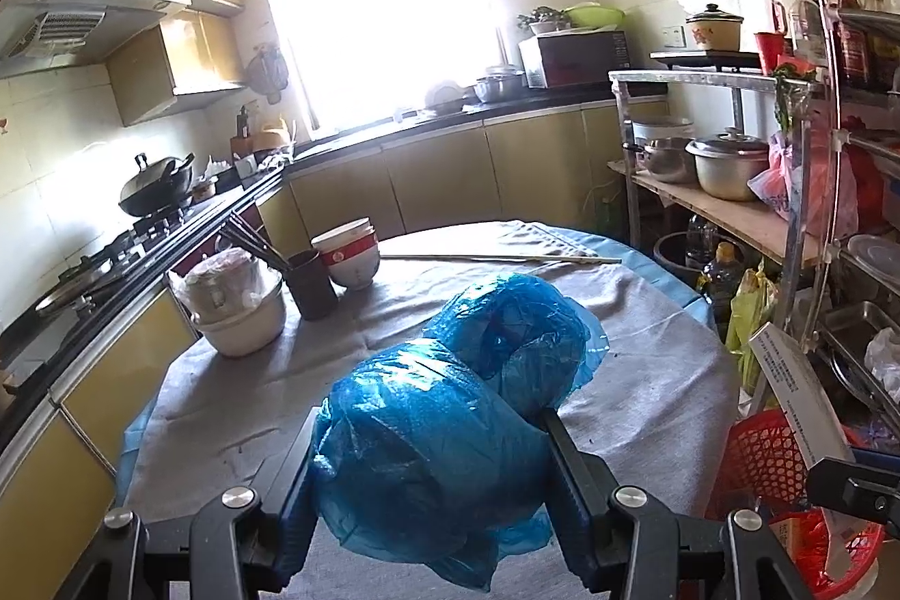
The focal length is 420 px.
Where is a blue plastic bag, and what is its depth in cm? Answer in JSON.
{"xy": [428, 461], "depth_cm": 8.3}
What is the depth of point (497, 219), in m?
1.757
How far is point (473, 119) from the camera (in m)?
1.585
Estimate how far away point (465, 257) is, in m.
0.775
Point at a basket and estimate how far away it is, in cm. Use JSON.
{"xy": [762, 461], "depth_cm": 36.9}
